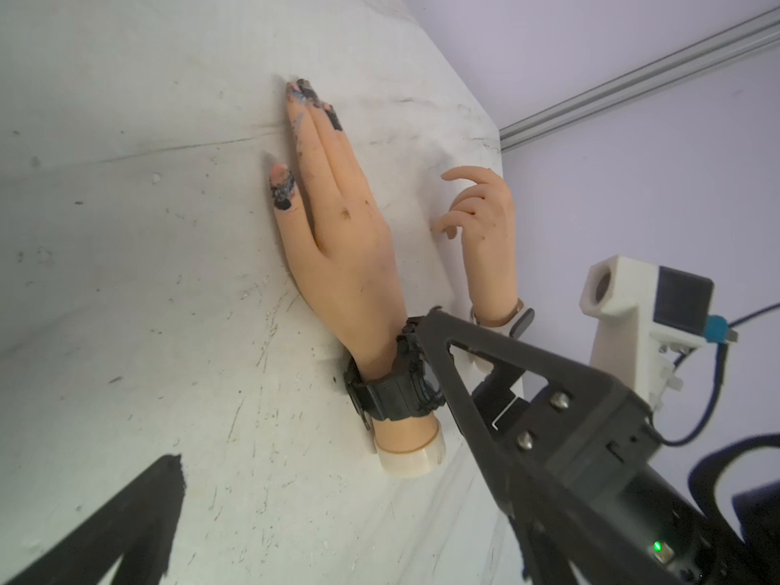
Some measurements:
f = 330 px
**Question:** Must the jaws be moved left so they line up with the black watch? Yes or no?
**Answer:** No

